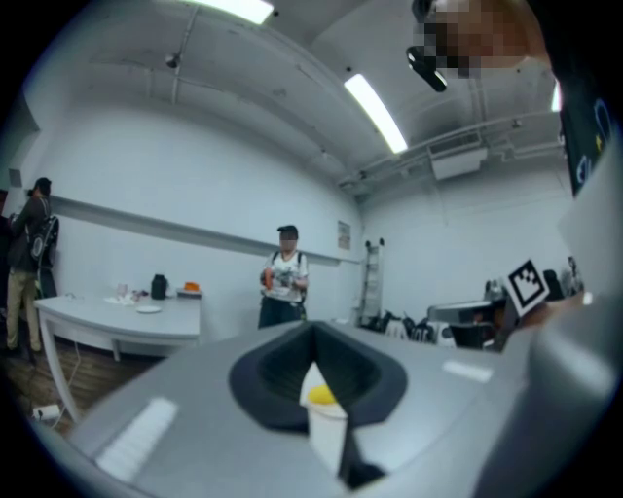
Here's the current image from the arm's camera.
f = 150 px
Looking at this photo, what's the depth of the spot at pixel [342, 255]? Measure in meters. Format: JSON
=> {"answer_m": 2.881}
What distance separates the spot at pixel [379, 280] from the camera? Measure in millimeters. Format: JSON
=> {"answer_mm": 2875}
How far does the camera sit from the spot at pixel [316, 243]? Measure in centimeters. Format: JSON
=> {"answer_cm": 244.7}
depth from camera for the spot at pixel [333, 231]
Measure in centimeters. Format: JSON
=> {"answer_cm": 277.2}
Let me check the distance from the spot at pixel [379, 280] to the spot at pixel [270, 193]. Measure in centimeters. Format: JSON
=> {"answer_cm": 262.2}
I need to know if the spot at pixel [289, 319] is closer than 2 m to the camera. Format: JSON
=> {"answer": true}
